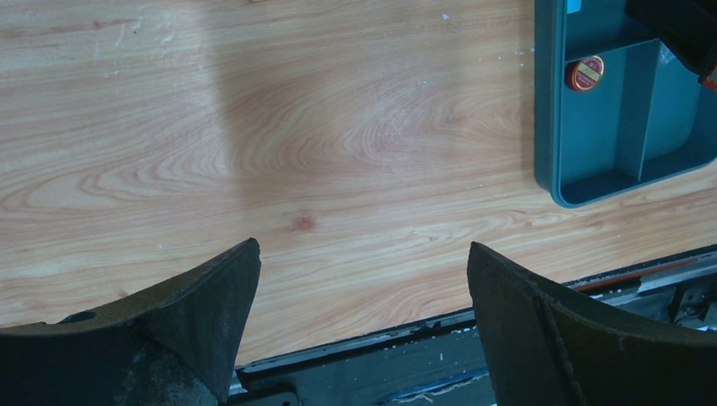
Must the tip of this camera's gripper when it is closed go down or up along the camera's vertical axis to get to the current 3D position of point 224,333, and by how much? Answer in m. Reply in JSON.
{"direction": "down", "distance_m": 0.021}

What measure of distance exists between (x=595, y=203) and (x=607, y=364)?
11.67 inches

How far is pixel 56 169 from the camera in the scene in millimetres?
207

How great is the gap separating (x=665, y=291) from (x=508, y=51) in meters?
0.336

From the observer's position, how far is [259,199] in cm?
24.3

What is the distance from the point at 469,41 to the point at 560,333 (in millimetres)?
204

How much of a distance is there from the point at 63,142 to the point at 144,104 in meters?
0.049

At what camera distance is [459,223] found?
28.9 centimetres

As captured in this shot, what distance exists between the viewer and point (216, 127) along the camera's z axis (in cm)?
21.8

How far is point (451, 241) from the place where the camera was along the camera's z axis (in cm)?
29.4

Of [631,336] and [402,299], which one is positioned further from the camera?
[402,299]

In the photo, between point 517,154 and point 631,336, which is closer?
point 631,336

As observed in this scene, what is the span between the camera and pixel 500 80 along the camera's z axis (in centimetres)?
24.8

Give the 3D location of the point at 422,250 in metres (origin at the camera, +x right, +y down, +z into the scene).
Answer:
(0.045, 0.035, 0.291)

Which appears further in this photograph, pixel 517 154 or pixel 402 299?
pixel 402 299

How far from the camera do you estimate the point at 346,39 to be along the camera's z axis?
0.215 meters

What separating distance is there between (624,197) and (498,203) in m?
0.126

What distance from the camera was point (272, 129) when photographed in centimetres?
22.7

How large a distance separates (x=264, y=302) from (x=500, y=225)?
0.646 ft

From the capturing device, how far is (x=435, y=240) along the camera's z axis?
0.951 ft

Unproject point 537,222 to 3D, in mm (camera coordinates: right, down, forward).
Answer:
(145, 14, 307)

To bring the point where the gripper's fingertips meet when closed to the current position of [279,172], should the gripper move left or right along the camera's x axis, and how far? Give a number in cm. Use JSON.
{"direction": "left", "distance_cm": 5.5}

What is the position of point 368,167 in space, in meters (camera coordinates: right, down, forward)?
(0.002, -0.026, 0.252)

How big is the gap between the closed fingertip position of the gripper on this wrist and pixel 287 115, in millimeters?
115

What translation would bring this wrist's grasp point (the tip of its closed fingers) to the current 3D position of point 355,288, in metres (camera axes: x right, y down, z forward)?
(-0.006, 0.047, 0.141)

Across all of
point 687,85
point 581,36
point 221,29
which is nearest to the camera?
point 221,29

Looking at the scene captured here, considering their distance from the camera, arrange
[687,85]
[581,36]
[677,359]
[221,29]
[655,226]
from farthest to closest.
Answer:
1. [655,226]
2. [687,85]
3. [581,36]
4. [221,29]
5. [677,359]
